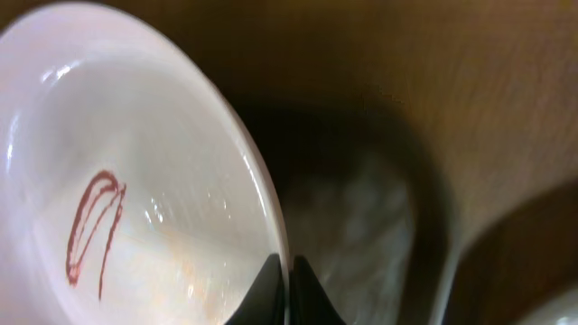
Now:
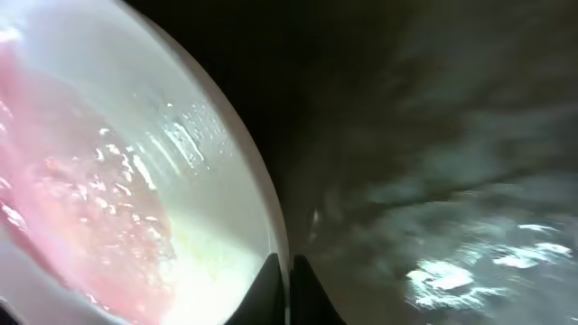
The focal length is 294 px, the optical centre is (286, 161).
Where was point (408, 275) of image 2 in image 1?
out of view
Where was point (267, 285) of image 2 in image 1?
on the gripper
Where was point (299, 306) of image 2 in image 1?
on the gripper
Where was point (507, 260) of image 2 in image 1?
out of view
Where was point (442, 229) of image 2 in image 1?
out of view
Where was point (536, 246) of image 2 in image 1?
out of view
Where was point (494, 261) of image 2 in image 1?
out of view
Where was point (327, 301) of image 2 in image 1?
on the gripper
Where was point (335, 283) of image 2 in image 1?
out of view
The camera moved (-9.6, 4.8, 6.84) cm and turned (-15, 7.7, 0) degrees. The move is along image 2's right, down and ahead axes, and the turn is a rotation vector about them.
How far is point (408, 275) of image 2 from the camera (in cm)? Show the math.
In image 1: out of view, so can't triangulate
Depth by eye ~ 11.6 cm
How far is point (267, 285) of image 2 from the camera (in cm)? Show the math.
In image 1: it moves with the camera, so can't triangulate
Depth by eye ~ 7.1 cm
